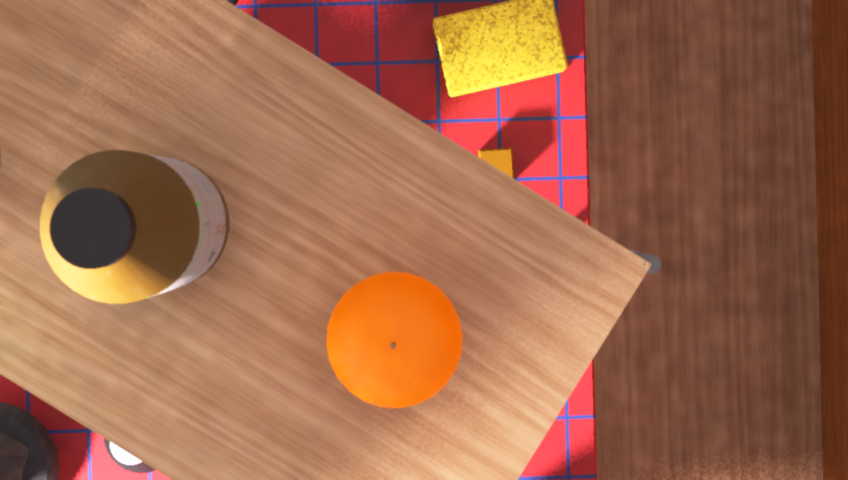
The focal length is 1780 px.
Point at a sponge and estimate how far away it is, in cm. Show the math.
Position in the image: (499, 45)
Endpoints: (440, 58), (559, 31)
Size in pixels = sqrt((559 - 440)^2 + (58 - 31)^2) = 122 px
True size: about 9.6 cm
Depth = focal length * true size / size in pixels = 1780 * 9.6 / 122 = 140.1 cm
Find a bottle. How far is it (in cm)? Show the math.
Position in the image: (132, 225)
Endpoints: (134, 152), (134, 301)
Size in pixels = 301 - 152 = 149 px
True size: about 5.9 cm
Depth = focal length * true size / size in pixels = 1780 * 5.9 / 149 = 70.5 cm
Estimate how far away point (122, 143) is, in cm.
84.4
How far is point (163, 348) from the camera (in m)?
0.846
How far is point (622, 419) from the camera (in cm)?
224.4
